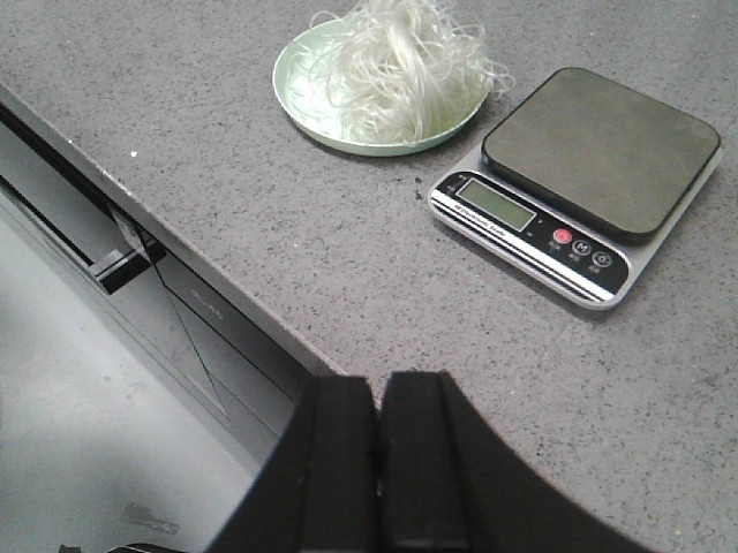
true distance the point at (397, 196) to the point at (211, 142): 0.162 m.
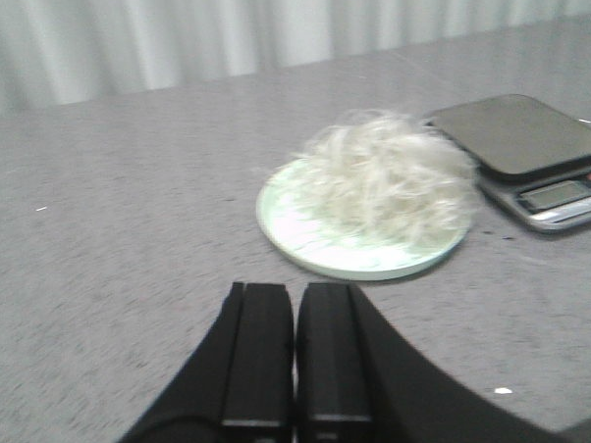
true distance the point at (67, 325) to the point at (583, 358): 0.359 m.
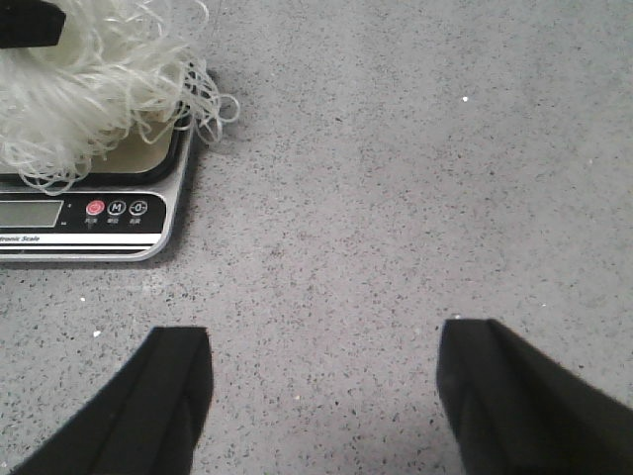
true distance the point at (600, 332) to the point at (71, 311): 0.323 m.
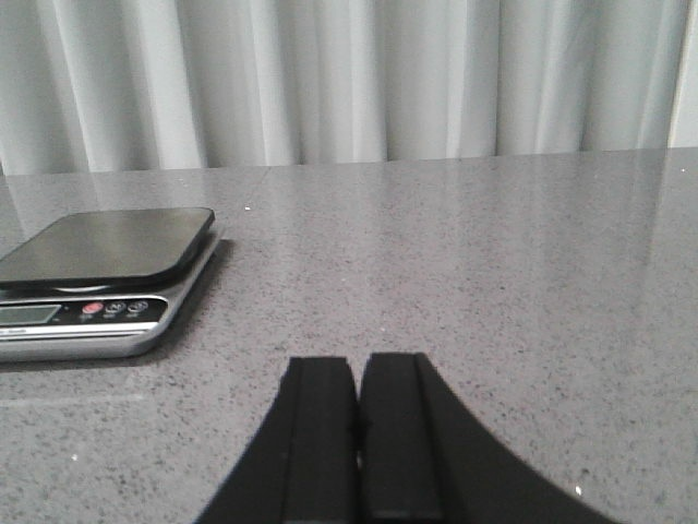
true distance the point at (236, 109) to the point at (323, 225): 0.339 m.
